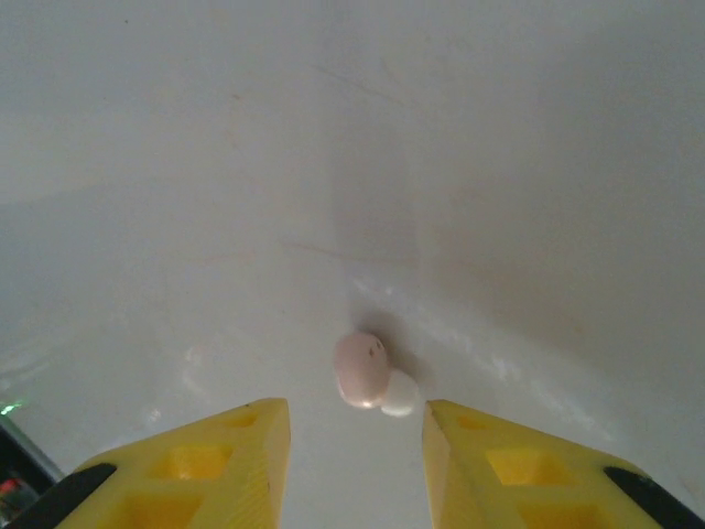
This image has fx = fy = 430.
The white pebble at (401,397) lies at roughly 123 millimeters from the camera.
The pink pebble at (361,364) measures 15 millimeters across.
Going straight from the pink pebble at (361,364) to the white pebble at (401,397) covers 16 millimeters.
